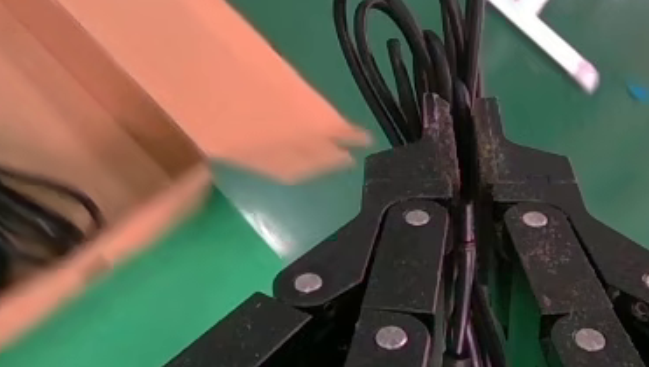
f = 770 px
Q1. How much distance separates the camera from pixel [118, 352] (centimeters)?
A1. Around 48.2 cm.

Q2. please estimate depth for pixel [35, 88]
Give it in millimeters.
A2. Around 558 mm.

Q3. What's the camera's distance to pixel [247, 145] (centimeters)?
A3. Around 58.5 cm.

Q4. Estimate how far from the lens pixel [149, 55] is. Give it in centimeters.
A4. Around 56.9 cm.

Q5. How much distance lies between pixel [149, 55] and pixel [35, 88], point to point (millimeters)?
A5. Around 80 mm.

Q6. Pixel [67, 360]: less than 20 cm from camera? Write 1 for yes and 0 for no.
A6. 0

